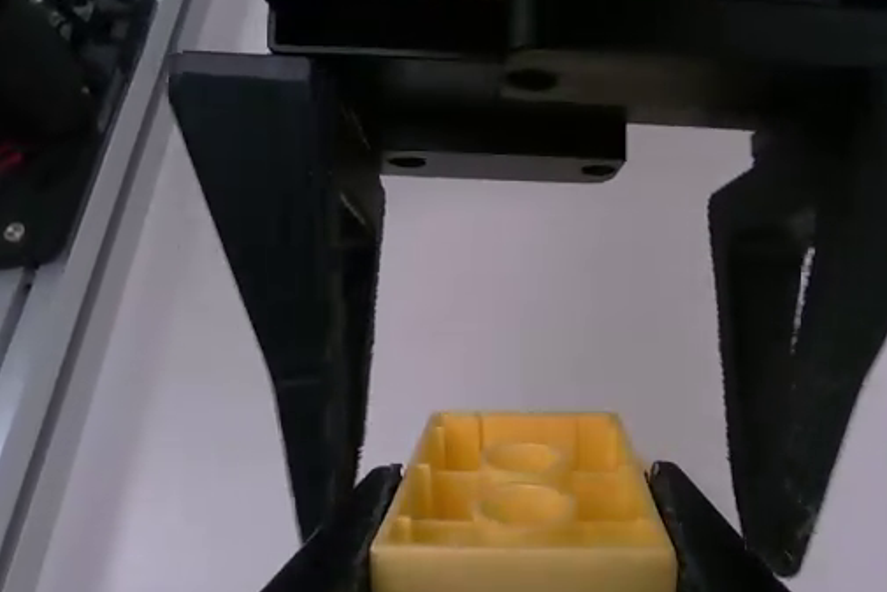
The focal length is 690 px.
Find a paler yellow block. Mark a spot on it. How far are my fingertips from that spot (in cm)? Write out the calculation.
Where the fingertips would meet: pixel (527, 504), depth: about 9.5 cm
Paler yellow block: pixel (522, 538), depth: about 7.8 cm
Forward = object depth - fingertip depth = 7.8 - 9.5 = -1.7 cm
Right of the fingertips: about -0.1 cm
Down from the fingertips: about -0.2 cm
Total distance = sqrt(forward^2 + right^2 + down^2) = sqrt((-1.7)^2 + (-0.1)^2 + (-0.2)^2) = 1.7 cm
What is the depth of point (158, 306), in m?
0.35
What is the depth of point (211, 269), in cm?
36.1
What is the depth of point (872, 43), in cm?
9.4
